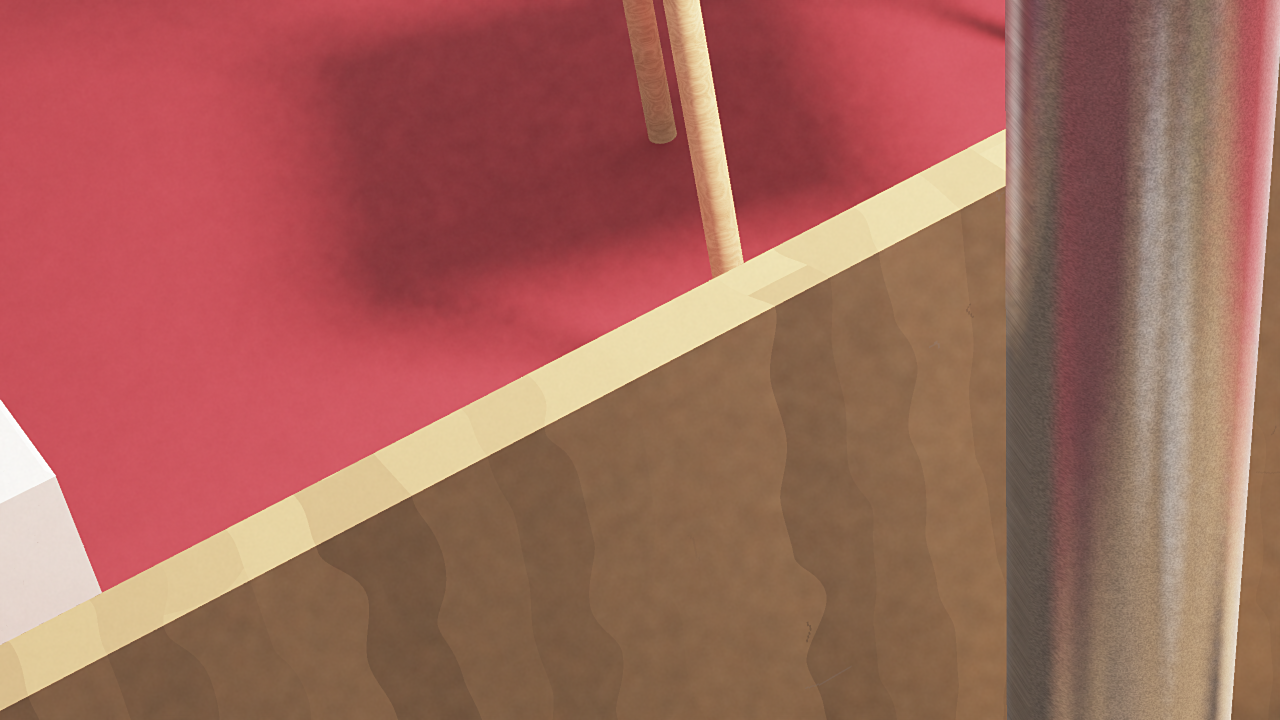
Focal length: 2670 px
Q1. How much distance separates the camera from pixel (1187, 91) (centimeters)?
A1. Its depth is about 45.8 cm.

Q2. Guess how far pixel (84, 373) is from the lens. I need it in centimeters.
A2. It's about 246.4 cm away.

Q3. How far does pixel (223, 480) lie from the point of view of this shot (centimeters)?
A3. About 231.2 cm from the camera.

